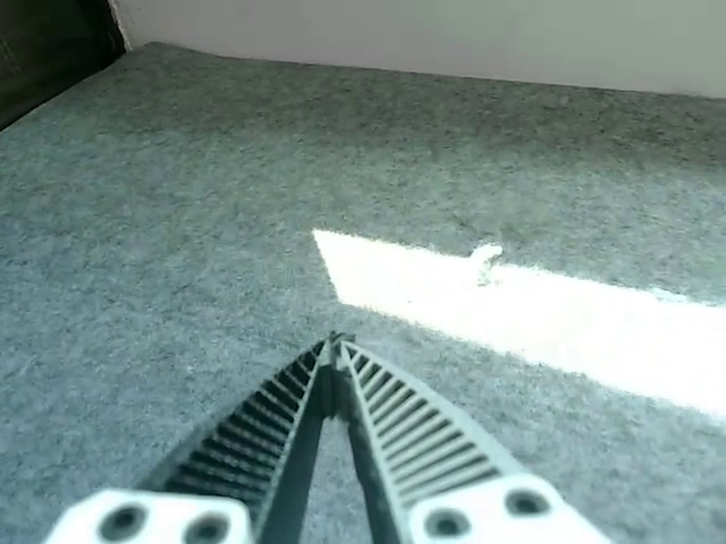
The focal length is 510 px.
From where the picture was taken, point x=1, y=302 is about 0.283 m away.
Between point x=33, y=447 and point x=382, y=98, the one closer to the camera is point x=33, y=447.
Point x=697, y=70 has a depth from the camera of 0.360 m.
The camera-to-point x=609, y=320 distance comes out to 0.240 m.
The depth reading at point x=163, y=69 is 0.481 m.
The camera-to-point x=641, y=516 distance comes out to 0.180 m.
